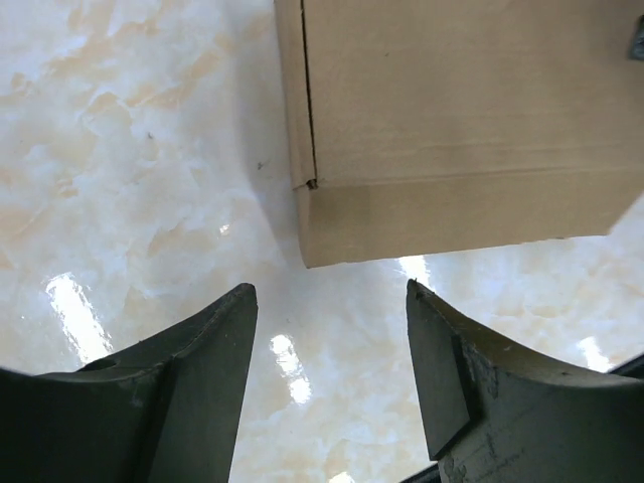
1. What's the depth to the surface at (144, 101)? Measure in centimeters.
18.8 cm
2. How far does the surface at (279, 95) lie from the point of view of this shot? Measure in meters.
0.200 m
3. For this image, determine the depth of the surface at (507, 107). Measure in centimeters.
16.9 cm
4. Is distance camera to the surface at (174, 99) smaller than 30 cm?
yes
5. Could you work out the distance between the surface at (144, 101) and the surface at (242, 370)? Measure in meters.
0.140 m
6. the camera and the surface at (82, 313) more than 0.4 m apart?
no
